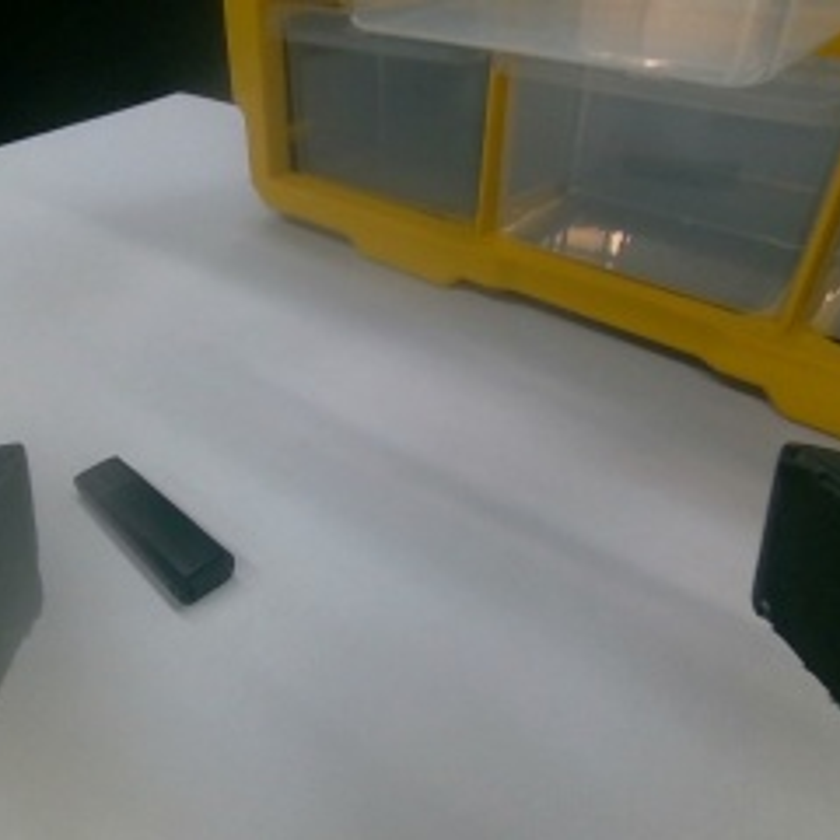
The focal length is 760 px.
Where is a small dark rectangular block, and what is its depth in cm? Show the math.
Position in the image: (187, 558)
Opposite edges: (135, 545), (174, 505)
Size in the image = sqrt((174 - 135)^2 + (545 - 505)^2) = 56 px
Physical size ≈ 1.6 cm
Depth = focal length * physical size / size in the image = 760 * 1.6 / 56 = 21.7 cm
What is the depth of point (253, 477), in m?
0.240
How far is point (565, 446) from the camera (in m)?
0.245
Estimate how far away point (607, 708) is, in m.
0.172
